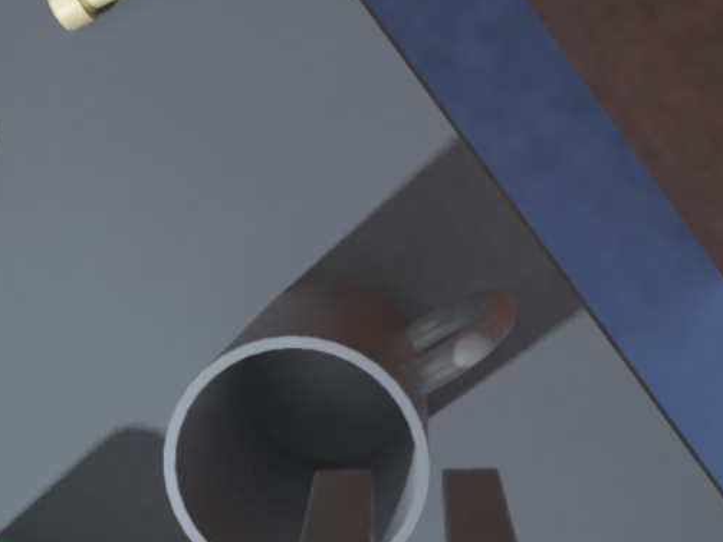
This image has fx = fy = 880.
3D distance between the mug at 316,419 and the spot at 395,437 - 3cm
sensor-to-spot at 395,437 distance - 32cm
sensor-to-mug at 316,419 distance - 33cm
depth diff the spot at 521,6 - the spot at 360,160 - 88cm
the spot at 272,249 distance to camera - 33cm
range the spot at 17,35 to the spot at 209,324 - 13cm
